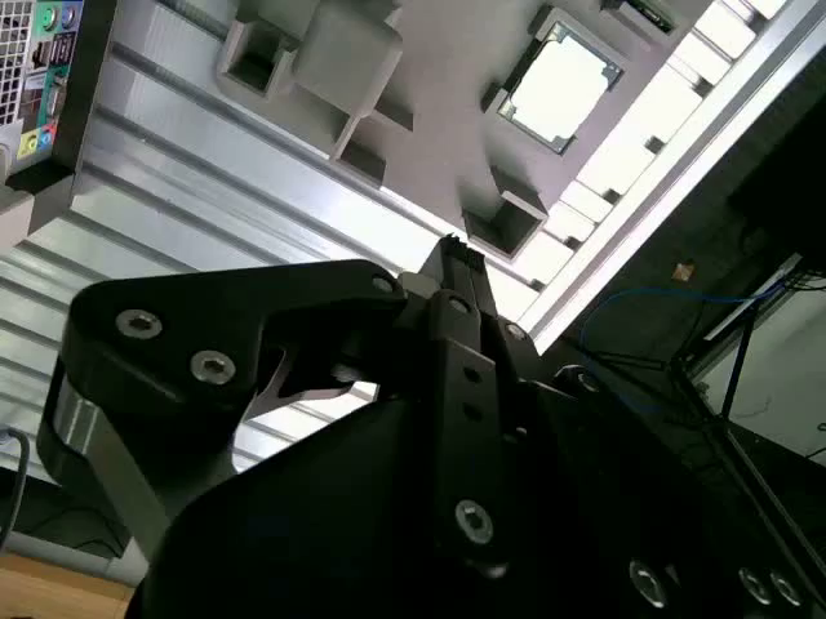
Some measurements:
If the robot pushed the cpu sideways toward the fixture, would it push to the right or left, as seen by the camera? Left
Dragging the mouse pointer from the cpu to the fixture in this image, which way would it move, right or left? Left
